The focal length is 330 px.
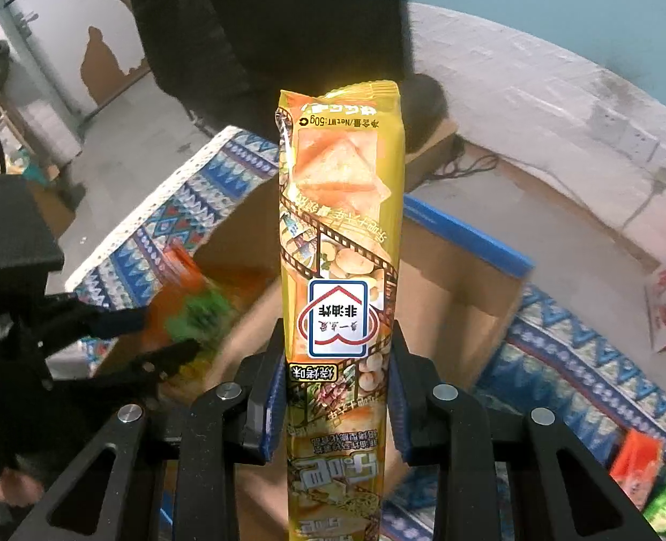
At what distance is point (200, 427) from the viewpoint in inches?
2.52

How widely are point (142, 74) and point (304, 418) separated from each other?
259.9cm

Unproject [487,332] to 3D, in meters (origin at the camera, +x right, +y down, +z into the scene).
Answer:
(0.140, 0.058, 0.276)

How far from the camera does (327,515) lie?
3.69 inches

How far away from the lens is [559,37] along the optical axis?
0.406m

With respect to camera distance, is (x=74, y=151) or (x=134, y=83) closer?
(x=74, y=151)

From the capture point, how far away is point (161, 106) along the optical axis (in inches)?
55.89

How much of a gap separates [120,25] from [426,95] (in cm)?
213.4

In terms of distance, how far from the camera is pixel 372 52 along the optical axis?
25.65 inches

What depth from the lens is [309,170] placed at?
0.093 m

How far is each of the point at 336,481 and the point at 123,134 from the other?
6.078 ft

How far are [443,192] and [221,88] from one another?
0.595 meters

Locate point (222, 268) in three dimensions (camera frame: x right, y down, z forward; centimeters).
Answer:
(-10.3, -0.2, 29.7)

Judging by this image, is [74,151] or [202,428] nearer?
[202,428]

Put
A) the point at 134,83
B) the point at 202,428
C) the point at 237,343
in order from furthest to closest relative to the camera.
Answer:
the point at 134,83
the point at 237,343
the point at 202,428

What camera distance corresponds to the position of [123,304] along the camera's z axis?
14.19 inches

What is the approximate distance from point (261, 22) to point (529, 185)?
2.516 ft

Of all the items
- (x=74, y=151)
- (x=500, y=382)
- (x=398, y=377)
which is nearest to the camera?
(x=398, y=377)

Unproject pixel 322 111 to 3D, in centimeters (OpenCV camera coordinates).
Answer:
(-0.3, -4.8, 9.3)

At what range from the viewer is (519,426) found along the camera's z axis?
0.065 m

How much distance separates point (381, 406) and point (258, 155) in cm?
42.0

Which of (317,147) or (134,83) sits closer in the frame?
(317,147)

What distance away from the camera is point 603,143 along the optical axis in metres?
0.507
